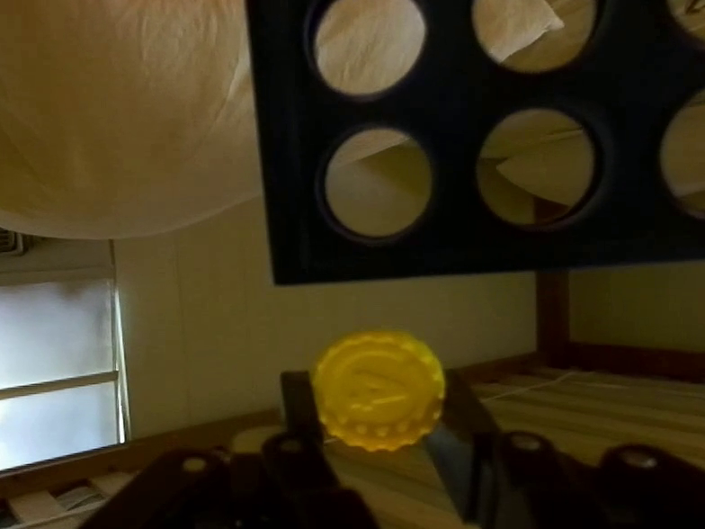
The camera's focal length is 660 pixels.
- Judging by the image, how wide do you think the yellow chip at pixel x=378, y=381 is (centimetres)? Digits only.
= 3
